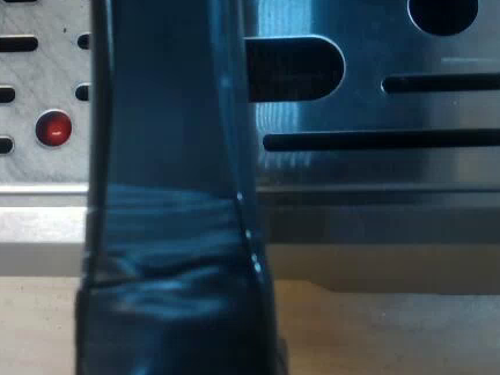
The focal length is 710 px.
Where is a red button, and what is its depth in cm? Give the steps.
Position in the image: (53, 127)
Endpoints: (36, 128), (72, 128)
Span in the image = 72 - 36 = 36 px
True span ≈ 1.1 cm
Distance = focal length × true span / span in the image = 710 × 1.1 / 36 = 21.7 cm
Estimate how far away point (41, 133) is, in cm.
20.8
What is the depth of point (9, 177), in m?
0.207
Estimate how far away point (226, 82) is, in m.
0.096
